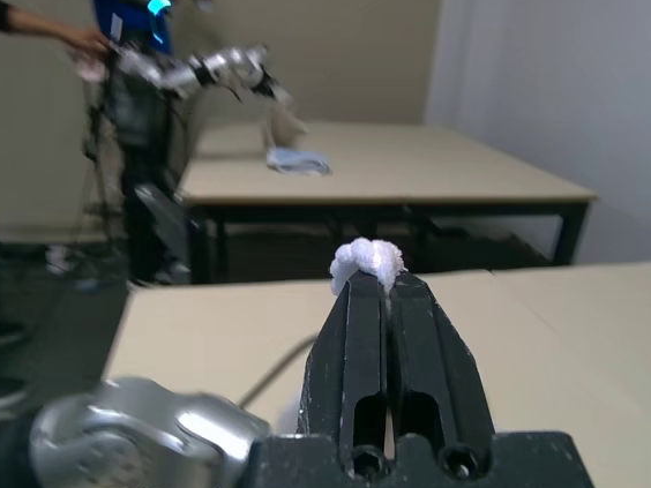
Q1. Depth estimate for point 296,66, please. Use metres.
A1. about 2.514 m

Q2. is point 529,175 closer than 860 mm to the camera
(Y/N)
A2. N

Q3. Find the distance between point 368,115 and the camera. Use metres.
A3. about 2.739 m

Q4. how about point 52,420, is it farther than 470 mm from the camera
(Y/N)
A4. N

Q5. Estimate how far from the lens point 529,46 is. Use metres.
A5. about 2.097 m

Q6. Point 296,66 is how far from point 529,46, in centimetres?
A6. about 119.4 cm

